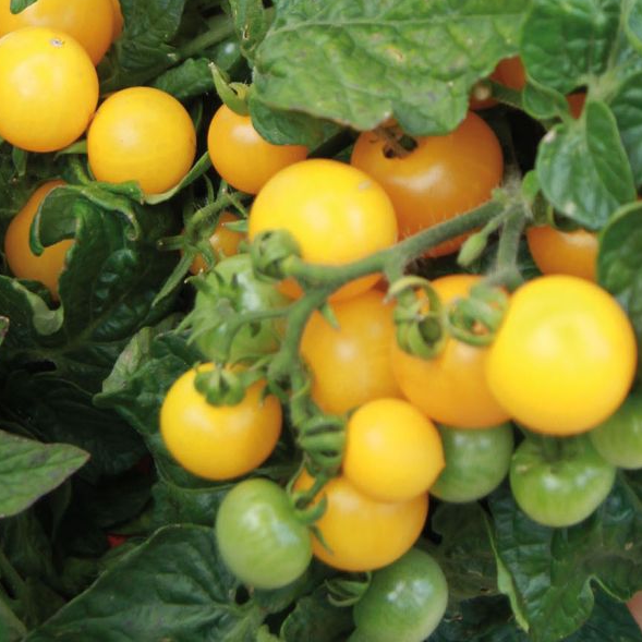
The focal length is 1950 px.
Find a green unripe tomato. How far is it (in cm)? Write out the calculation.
Location: (262, 535)
Edges: (241, 483), (283, 586)
Span in pixels = sqrt((283 - 241)^2 + (586 - 483)^2) = 111 px
Real span: about 2.1 cm
Distance from the camera = focal length * real span / span in pixels = 1950 * 2.1 / 111 = 36.9 cm
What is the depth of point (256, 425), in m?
0.37
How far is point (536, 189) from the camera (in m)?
0.37
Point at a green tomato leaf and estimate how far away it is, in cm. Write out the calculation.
Location: (383, 27)
Edges: (271, 27), (519, 25)
Span in pixels = sqrt((519 - 271)^2 + (27 - 25)^2) = 248 px
Real span: about 4.9 cm
Distance from the camera = focal length * real span / span in pixels = 1950 * 4.9 / 248 = 38.5 cm
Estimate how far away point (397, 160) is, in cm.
39.2
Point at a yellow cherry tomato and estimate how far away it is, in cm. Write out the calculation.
Location: (562, 355)
Edges: (547, 433), (577, 278)
Span in pixels = sqrt((577 - 547)^2 + (433 - 278)^2) = 158 px
Real span: about 2.7 cm
Distance from the camera = focal length * real span / span in pixels = 1950 * 2.7 / 158 = 33.3 cm
